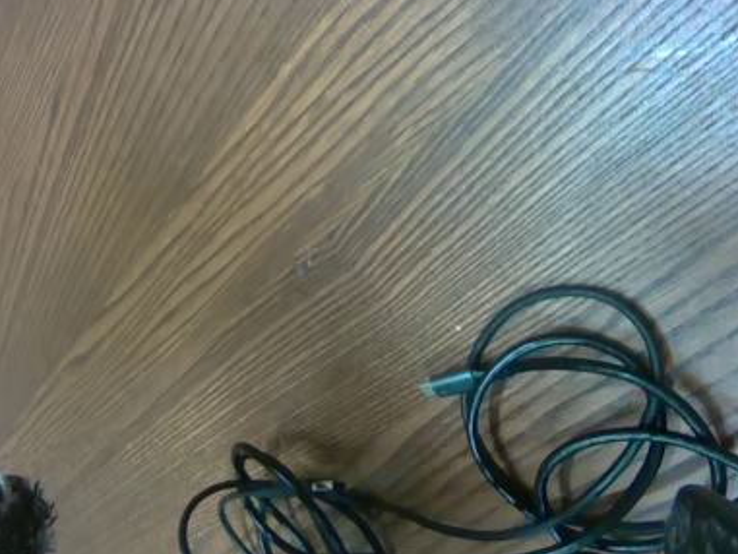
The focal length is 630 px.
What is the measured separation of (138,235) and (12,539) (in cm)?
31.3

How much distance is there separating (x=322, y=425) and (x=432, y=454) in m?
0.064

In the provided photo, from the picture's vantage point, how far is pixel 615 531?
9.58 inches

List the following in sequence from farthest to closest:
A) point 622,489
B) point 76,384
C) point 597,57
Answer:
1. point 76,384
2. point 622,489
3. point 597,57

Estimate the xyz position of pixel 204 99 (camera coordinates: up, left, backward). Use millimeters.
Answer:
(90, 84, -320)

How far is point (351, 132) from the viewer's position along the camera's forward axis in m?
0.273

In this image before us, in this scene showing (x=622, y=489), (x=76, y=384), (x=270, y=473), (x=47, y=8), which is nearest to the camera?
(x=622, y=489)

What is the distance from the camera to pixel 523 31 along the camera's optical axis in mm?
222

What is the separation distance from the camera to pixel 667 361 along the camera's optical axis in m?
0.220

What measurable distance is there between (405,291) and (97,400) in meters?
0.283

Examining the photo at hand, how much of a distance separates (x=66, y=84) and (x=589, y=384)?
34.5 centimetres

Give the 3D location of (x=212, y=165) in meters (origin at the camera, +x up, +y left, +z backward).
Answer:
(0.058, 0.082, -0.327)

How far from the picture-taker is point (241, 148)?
12.29 inches

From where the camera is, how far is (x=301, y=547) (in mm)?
351

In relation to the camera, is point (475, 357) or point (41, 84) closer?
point (475, 357)

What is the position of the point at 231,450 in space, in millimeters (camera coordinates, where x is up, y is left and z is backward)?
(-103, 82, -372)

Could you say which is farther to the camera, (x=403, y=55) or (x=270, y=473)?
(x=270, y=473)

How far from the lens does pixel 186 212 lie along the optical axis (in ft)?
1.136

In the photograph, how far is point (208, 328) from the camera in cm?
35.8

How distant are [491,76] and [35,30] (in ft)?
1.013

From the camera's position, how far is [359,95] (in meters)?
0.267

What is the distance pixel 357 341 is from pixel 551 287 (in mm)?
99

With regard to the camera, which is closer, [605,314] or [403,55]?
[605,314]
